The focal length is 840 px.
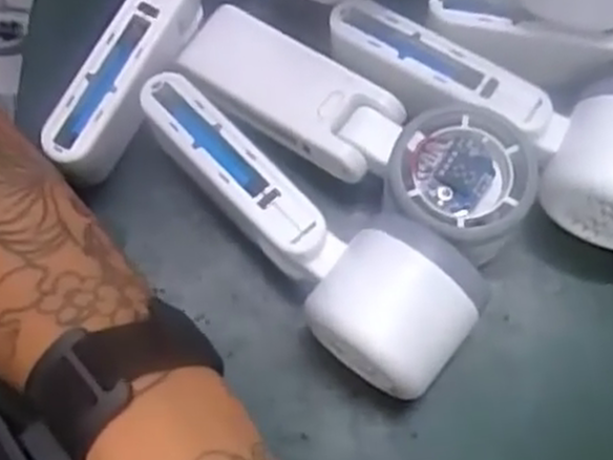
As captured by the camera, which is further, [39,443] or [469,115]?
[469,115]

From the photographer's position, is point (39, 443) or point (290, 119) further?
point (290, 119)

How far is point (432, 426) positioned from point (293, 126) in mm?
141

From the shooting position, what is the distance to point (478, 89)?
0.355m

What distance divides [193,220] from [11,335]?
0.113m

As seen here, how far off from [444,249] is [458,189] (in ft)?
0.086

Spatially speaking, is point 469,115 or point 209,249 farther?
point 209,249

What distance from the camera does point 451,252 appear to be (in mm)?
328

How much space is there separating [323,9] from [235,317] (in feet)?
0.472

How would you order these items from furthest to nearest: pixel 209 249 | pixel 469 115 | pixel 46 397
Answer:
pixel 209 249, pixel 469 115, pixel 46 397

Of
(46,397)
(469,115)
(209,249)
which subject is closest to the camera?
(46,397)

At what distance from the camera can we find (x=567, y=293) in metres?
0.372

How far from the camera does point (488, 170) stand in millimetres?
337

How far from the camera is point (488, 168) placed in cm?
33.7

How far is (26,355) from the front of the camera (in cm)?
28.4

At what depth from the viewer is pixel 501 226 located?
12.98 inches

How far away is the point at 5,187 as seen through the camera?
1.026 ft

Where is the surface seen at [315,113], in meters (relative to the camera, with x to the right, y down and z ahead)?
(0.004, -0.050, 0.364)

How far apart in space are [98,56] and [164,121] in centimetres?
4.2

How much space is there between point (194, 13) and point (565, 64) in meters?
0.170

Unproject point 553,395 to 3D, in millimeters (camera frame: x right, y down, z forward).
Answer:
(106, 71, 363)

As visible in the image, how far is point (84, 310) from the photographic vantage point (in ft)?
0.944

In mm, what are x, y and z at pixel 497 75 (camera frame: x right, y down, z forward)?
(80, -65, 356)
